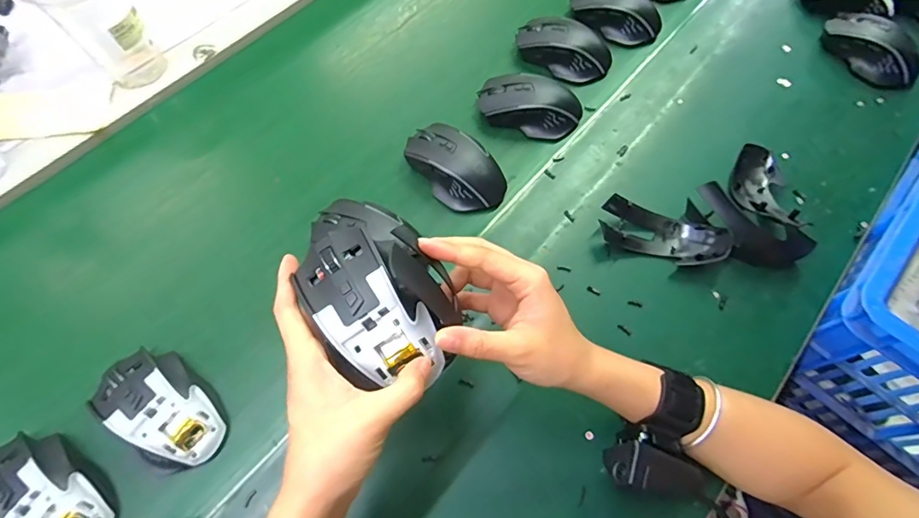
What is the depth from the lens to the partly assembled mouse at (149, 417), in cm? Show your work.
Opposite edges: (112, 364), (210, 460)
Real span across the line of sight ≈ 11.5 cm
Span in the image = √((210 − 112)² + (460 − 364)²) = 137 px
Focal length ≈ 490 px
Depth = focal length × real span / span in the image = 490 × 11.5 / 137 = 41.1 cm
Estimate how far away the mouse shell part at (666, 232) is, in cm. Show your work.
Opposite edges: (601, 207), (733, 245)
Real span across the line of sight ≈ 13.6 cm
Span in the image = √((733 − 601)² + (245 − 207)²) = 137 px
Depth = focal length × real span / span in the image = 490 × 13.6 / 137 = 48.6 cm
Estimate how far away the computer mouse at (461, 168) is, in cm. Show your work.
Opposite edges: (424, 127), (490, 209)
Real span across the line of sight ≈ 11.2 cm
Span in the image = √((490 − 424)² + (209 − 127)²) = 105 px
Depth = focal length × real span / span in the image = 490 × 11.2 / 105 = 52.3 cm
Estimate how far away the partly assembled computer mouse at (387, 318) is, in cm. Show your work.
Opposite edges: (324, 236), (431, 383)
Real span across the line of sight ≈ 11.5 cm
Span in the image = √((431 − 324)² + (383 − 236)²) = 182 px
Depth = focal length × real span / span in the image = 490 × 11.5 / 182 = 31.0 cm
